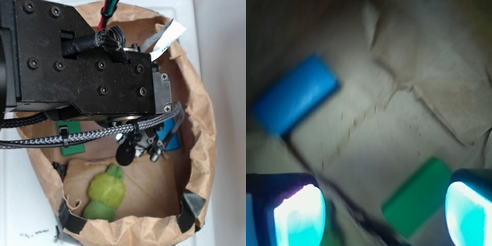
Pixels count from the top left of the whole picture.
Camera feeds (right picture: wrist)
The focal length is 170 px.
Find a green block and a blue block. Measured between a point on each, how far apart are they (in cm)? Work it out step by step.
Green block: at (417, 202), depth ≈ 13.4 cm
Blue block: at (296, 94), depth ≈ 12.8 cm
Offset in the image plane ≈ 12.8 cm
Depth offset = 13.4 - 12.8 = 0.6 cm
Straight-line distance = √(offset in the image plane² + depth offset²) = √(12.8² + 0.6²) = 12.8 cm
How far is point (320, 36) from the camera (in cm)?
14.2
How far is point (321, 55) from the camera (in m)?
0.144
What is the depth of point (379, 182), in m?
0.143
